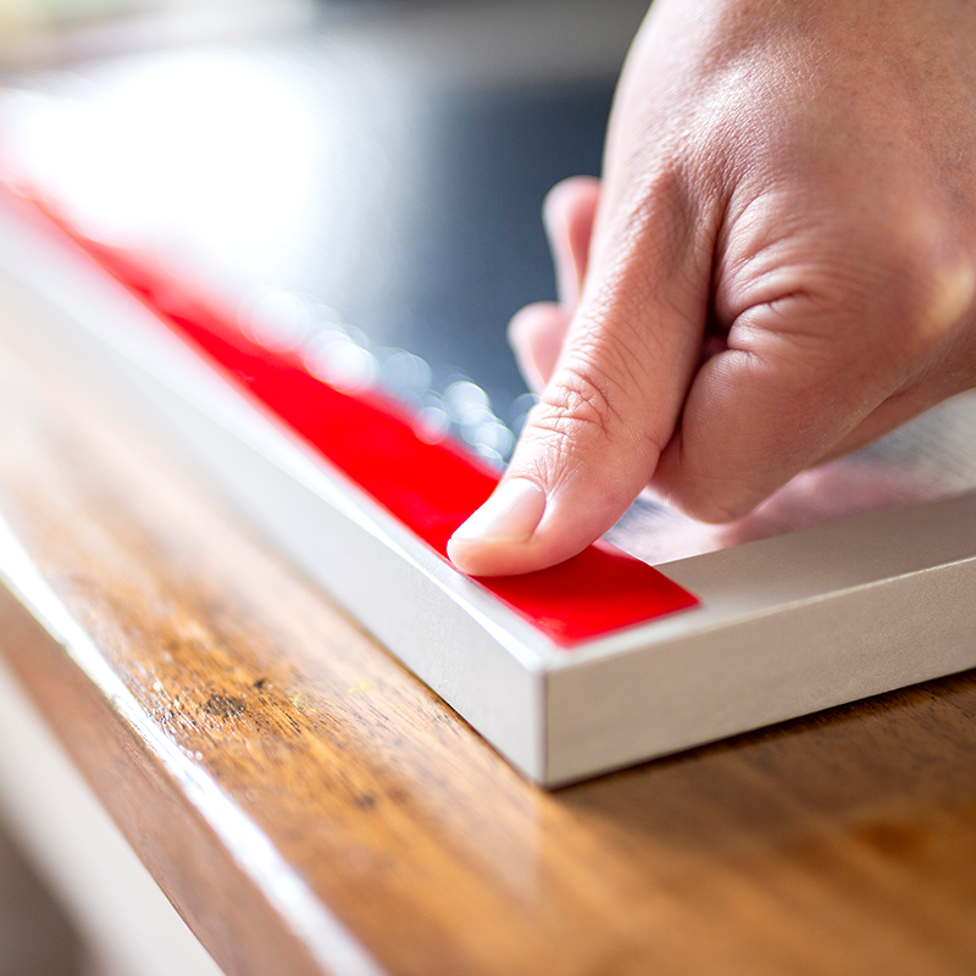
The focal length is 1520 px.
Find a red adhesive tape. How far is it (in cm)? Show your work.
Position in the image: (400, 464)
Endpoints: (39, 205), (644, 620)
Size in the image = sqrt((644 - 39)^2 + (620 - 205)^2) = 734 px
True size ≈ 13.0 cm
Distance = focal length * true size / size in the image = 1520 * 13.0 / 734 = 26.9 cm
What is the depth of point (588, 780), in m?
0.215
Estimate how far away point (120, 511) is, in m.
0.309
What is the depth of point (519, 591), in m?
0.226
